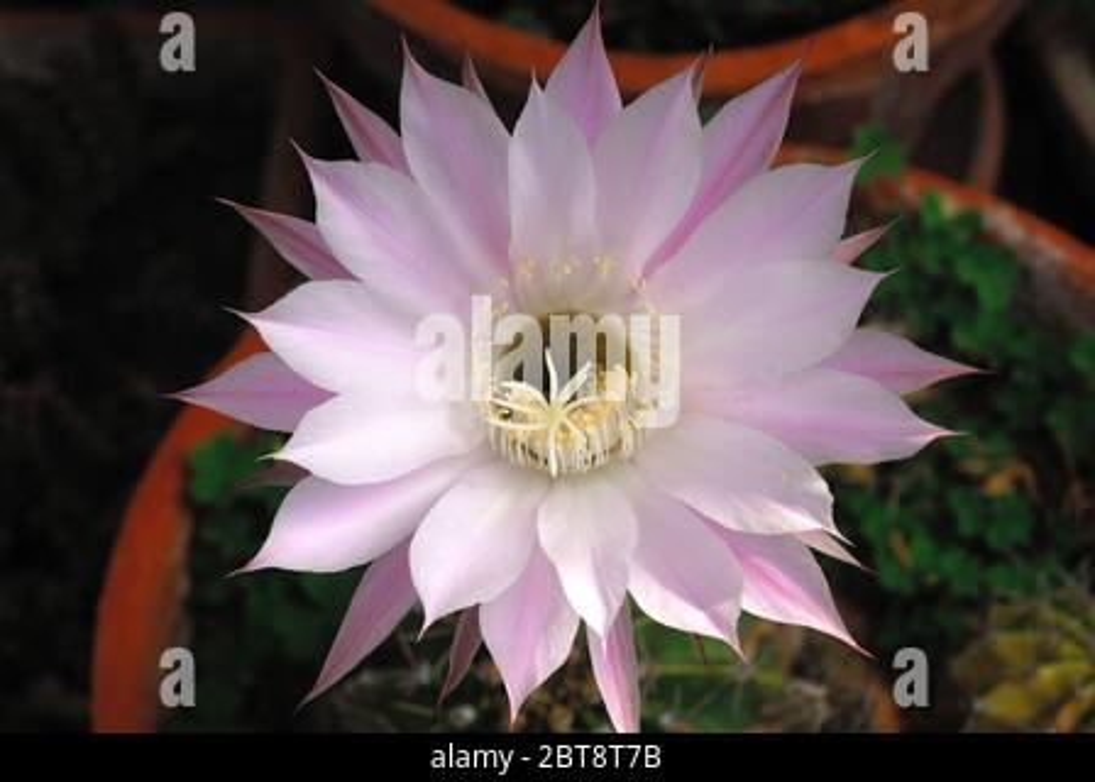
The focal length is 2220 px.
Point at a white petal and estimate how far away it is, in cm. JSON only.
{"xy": [736, 477], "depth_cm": 27.9}
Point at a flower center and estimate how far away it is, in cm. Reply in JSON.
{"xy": [565, 419], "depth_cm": 30.2}
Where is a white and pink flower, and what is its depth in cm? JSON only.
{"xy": [529, 448], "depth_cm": 30.3}
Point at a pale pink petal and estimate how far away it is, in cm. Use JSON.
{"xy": [829, 416], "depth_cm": 27.9}
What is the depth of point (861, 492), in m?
0.395
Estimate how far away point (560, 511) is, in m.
0.288
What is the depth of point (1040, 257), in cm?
39.1
